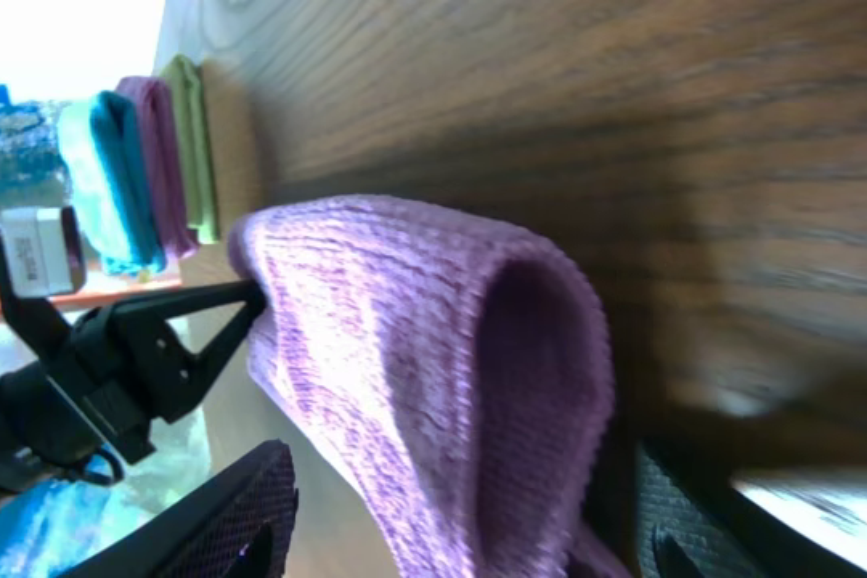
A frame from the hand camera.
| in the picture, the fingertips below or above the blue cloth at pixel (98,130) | Below. |
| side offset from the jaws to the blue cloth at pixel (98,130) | Left by 28 cm. |
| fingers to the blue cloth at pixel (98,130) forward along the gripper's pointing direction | 34 cm. |
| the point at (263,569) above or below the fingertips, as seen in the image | Below. |
